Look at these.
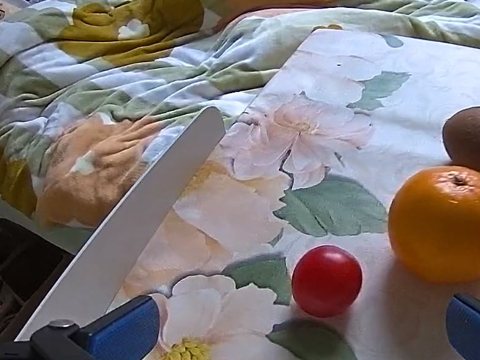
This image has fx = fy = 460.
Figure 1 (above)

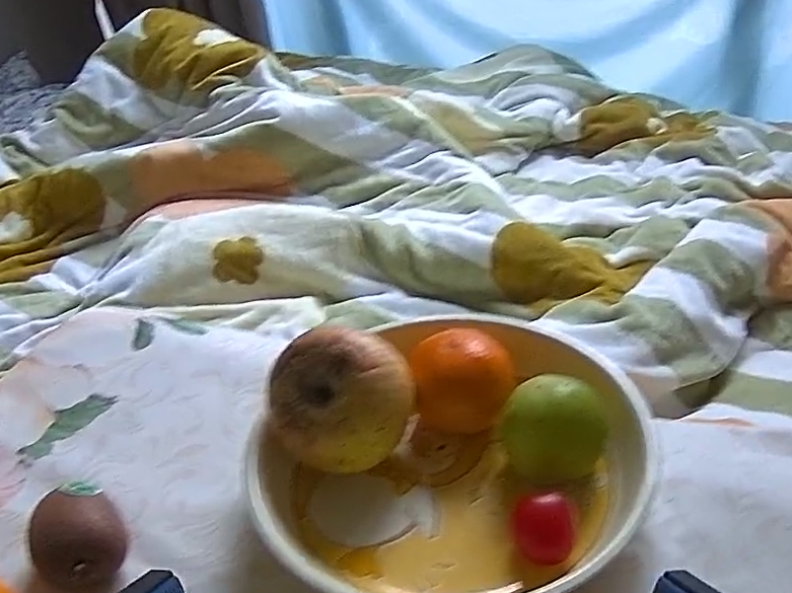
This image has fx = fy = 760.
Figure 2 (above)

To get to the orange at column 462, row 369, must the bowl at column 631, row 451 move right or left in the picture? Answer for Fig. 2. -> left
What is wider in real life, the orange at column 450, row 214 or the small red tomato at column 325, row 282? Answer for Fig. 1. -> the orange
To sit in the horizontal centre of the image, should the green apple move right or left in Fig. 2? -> left
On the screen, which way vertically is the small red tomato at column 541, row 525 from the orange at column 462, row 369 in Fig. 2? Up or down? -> down
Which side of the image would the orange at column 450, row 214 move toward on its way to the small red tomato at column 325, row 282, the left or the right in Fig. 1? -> left
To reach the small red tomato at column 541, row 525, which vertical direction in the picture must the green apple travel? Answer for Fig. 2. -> down
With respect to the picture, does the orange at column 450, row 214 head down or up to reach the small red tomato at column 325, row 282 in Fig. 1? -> down
